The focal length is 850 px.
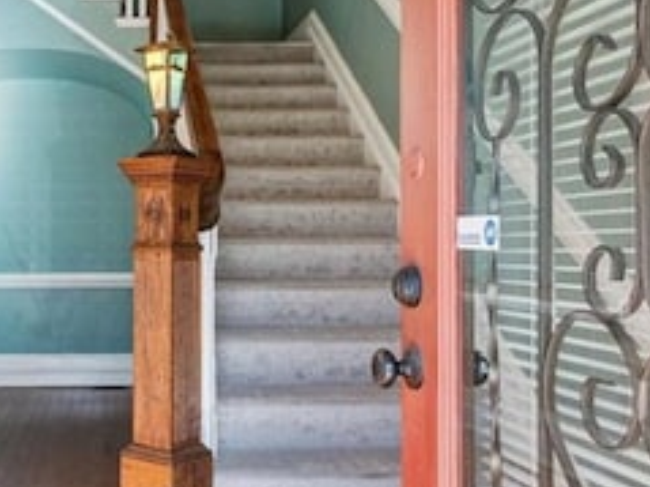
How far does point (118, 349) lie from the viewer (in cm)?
627

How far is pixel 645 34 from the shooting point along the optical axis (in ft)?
3.48

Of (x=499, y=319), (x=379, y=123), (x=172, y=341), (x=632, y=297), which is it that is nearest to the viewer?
(x=632, y=297)

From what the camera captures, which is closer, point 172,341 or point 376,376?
point 376,376

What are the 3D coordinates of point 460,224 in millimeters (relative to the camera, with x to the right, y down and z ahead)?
(185, -27, 1336)

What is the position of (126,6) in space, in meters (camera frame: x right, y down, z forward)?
(-1.24, -1.48, 5.21)

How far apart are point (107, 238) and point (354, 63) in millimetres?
2519

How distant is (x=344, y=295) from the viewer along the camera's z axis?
3543 mm

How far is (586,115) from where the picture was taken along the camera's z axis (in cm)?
117

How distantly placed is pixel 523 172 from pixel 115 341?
537 centimetres

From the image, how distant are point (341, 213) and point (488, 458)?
2813mm

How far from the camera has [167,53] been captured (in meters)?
2.60

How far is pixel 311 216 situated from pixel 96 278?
273cm

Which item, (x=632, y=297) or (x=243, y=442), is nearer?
(x=632, y=297)

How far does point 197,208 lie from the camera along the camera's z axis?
269cm

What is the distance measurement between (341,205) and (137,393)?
1772mm

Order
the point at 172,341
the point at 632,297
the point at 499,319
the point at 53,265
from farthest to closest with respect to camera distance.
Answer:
the point at 53,265
the point at 172,341
the point at 499,319
the point at 632,297

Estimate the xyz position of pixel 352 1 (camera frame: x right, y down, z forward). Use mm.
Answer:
(109, -1281, 4722)

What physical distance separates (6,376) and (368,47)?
139 inches

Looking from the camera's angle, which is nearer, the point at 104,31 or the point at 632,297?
the point at 632,297

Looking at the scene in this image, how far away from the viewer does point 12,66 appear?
5.49 m

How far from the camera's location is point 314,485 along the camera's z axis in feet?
8.91

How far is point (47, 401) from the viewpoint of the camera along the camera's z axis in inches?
215
